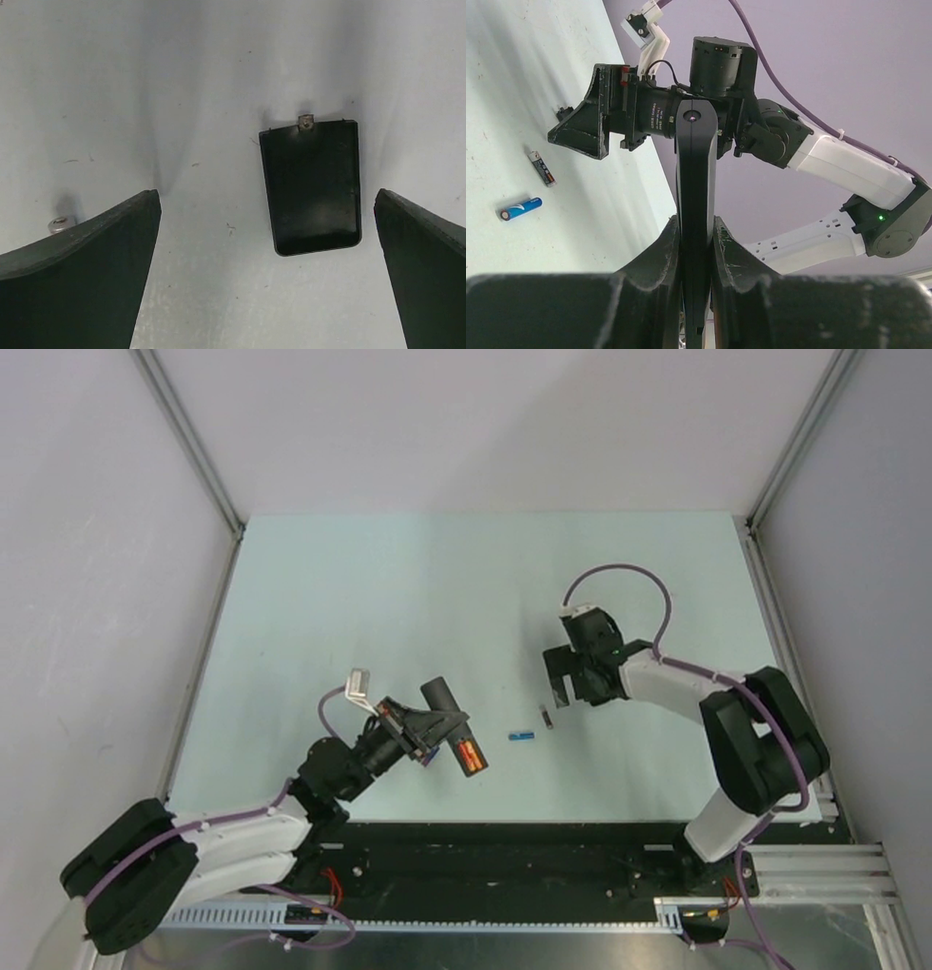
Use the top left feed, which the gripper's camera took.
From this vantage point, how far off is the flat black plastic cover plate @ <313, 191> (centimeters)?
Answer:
15.8 cm
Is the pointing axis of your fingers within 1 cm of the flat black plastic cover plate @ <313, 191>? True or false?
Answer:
false
